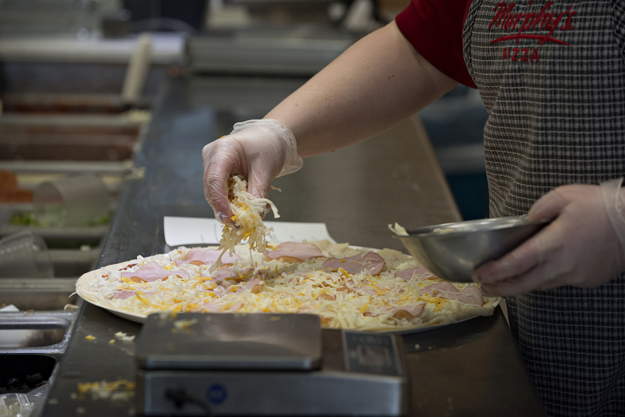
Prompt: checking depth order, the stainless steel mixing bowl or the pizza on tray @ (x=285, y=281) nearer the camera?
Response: the stainless steel mixing bowl

